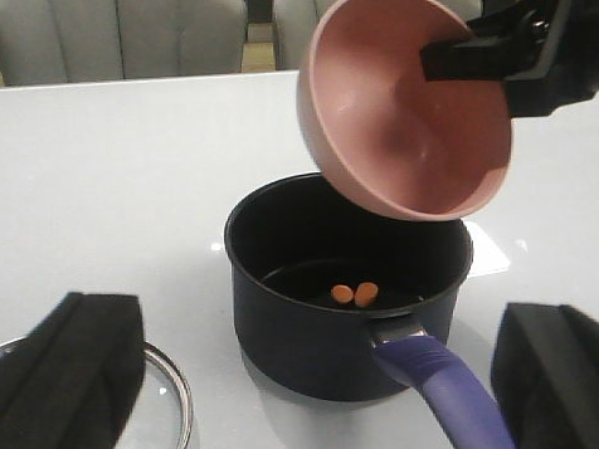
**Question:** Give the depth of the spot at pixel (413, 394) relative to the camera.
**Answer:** About 41.7 centimeters

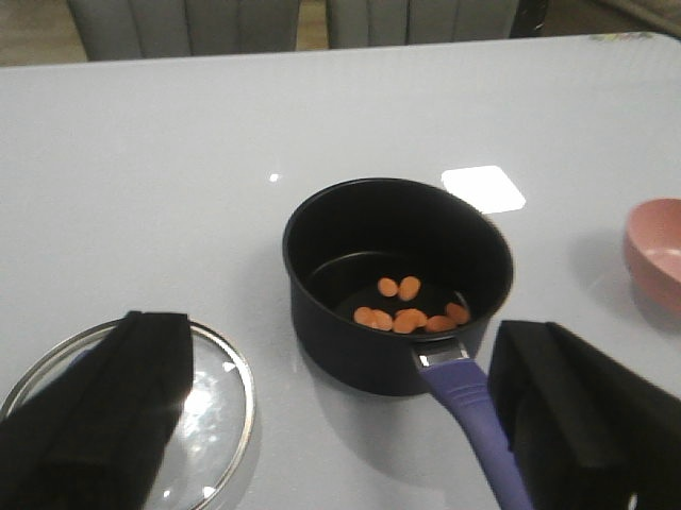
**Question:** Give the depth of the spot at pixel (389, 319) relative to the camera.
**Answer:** About 43.4 centimeters

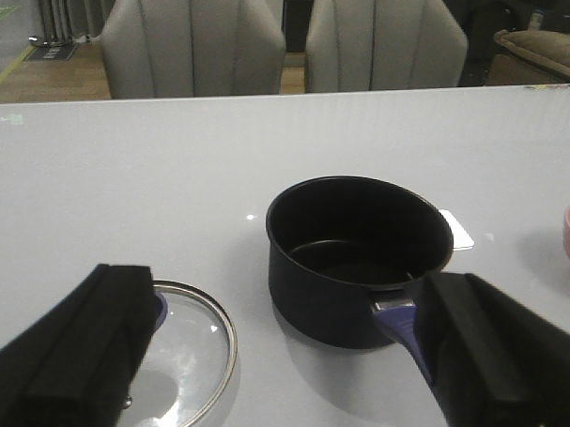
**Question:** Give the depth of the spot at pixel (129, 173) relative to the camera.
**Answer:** About 64.1 centimeters

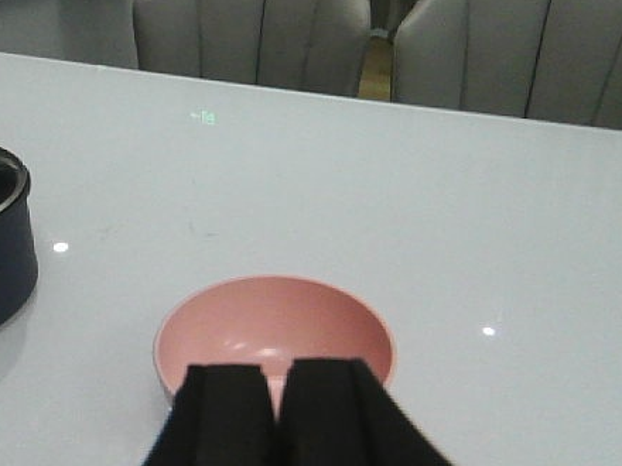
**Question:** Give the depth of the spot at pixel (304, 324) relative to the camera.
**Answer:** About 44.2 centimeters

